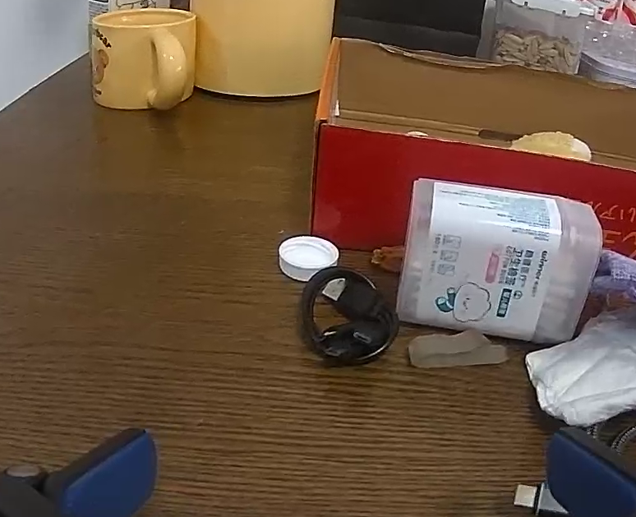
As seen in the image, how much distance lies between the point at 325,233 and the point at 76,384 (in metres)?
0.15

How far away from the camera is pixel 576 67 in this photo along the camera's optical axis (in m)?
0.65

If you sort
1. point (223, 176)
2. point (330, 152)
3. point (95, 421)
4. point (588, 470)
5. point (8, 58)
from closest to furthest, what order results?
1. point (588, 470)
2. point (95, 421)
3. point (330, 152)
4. point (223, 176)
5. point (8, 58)

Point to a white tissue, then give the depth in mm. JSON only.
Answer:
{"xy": [629, 362], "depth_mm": 225}

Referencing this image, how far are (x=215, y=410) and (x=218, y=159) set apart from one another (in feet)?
0.80

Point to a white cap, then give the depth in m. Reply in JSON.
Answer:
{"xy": [308, 257], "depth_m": 0.312}

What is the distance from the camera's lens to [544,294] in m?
0.26

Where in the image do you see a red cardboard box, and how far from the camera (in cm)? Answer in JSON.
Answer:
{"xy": [494, 166], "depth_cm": 30.1}

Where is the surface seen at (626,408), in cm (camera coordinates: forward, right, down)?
(20.7, 11.7, 5.7)

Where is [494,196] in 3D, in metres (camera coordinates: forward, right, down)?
(0.260, 0.077, -0.027)

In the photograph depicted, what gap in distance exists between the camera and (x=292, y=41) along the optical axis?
0.54m

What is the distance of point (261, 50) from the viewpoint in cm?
53.7

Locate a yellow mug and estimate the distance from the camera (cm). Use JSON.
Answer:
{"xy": [144, 71], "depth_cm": 49.4}

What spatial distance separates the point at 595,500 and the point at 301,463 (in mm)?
125

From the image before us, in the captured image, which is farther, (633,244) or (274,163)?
(274,163)

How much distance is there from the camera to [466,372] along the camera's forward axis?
0.26 meters

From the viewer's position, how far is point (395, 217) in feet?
1.06

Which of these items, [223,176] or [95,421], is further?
[223,176]

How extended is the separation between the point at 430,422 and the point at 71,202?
0.856 ft

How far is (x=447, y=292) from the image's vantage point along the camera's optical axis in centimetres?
26.4

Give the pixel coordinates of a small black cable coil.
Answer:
(345, 317)

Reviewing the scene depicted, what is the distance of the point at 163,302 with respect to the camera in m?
0.29
